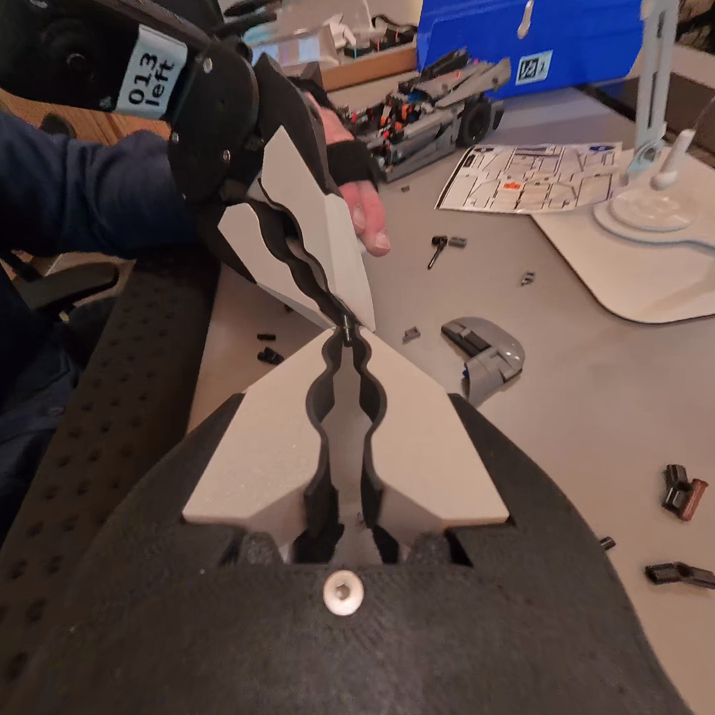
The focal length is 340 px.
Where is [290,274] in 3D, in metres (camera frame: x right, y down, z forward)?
(-0.033, -0.041, 0.164)

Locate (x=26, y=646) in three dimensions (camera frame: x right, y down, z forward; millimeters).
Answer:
(-167, 146, 161)

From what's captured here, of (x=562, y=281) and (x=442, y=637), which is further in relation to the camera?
(x=562, y=281)

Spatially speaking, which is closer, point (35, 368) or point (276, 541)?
point (276, 541)

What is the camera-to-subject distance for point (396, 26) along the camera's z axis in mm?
712

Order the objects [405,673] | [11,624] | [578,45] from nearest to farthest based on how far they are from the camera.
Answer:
1. [405,673]
2. [11,624]
3. [578,45]

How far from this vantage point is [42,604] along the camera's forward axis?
0.564 feet

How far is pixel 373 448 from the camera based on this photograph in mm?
78

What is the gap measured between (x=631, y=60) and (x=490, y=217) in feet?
1.220

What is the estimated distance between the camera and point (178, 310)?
0.305m

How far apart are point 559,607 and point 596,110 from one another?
595mm

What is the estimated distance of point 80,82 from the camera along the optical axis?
0.132 meters

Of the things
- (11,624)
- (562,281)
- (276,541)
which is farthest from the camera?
(562,281)

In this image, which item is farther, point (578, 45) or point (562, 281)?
point (578, 45)

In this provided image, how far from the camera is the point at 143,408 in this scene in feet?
0.794

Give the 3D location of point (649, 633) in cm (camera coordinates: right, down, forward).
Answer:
(12.7, 12.1, 15.0)

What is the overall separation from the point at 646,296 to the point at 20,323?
0.538 metres

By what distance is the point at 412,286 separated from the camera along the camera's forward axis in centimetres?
30.6

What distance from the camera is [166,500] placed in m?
0.064

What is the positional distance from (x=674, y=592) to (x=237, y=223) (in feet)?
0.903

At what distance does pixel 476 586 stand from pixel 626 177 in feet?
1.417

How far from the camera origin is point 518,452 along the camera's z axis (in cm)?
7.8

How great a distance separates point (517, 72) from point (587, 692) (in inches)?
25.84
